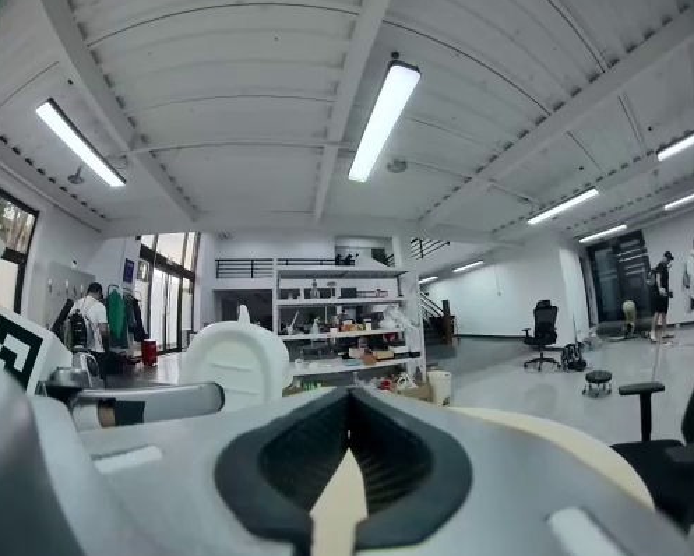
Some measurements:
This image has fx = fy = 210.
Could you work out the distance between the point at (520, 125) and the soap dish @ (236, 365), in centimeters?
275.8 centimeters.
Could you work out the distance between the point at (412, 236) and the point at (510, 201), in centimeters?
181.7 centimeters.
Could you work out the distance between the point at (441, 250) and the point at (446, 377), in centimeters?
401.6 centimeters.
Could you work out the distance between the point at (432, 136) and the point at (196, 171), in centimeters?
262.0 centimeters.
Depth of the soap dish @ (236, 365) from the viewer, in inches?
6.4 inches.
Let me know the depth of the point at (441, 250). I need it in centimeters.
546.2 centimeters.
